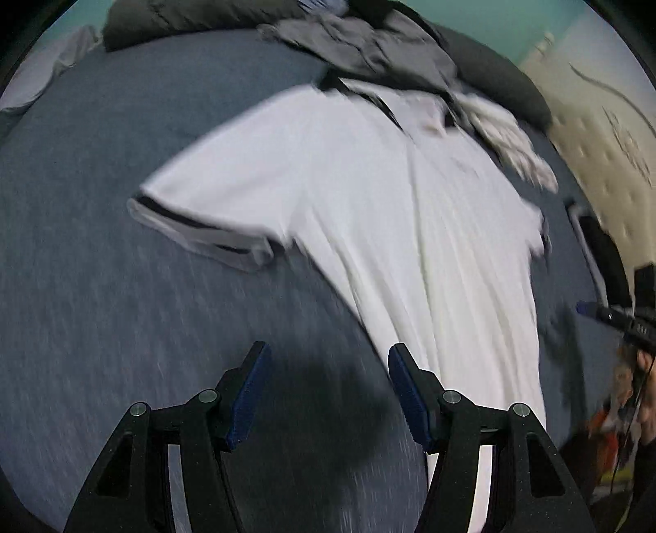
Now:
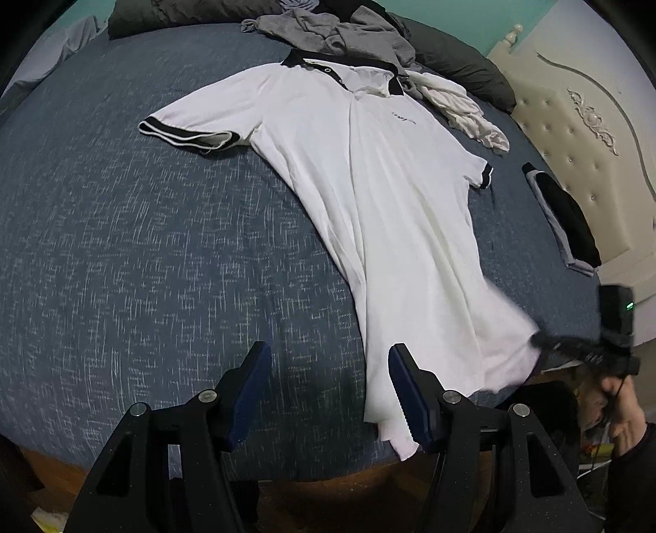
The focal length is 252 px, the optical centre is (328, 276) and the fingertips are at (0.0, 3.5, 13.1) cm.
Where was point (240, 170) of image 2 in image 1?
[284, 288]
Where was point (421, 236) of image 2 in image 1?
[493, 352]
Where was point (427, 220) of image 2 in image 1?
[497, 322]
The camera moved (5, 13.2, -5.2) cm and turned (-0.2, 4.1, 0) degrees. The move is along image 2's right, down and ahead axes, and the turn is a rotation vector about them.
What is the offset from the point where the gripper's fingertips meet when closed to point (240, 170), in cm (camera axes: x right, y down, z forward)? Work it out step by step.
Same point in image 1: (284, 288)
Lens distortion: too large to triangulate
Depth by eye ≈ 25.8 cm
Right of the camera ≈ -10.1 cm
Down from the camera ≈ -12.2 cm
Offset = (right, down, depth) − fingertips = (-10.1, -12.2, 25.8) − (0.0, 3.5, 13.1) = (-10.1, -15.7, 12.7) cm
Between the fingers? no
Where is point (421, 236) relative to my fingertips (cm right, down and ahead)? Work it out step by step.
Same point in image 1: (493, 352)
Lens distortion: too large to triangulate
Depth by eye ≈ 28.2 cm
Right of the camera ≈ 11.1 cm
Down from the camera ≈ -4.8 cm
Offset = (right, down, depth) − fingertips = (11.1, -4.8, 28.2) − (0.0, 3.5, 13.1) = (11.1, -8.3, 15.1) cm
Between the fingers? no
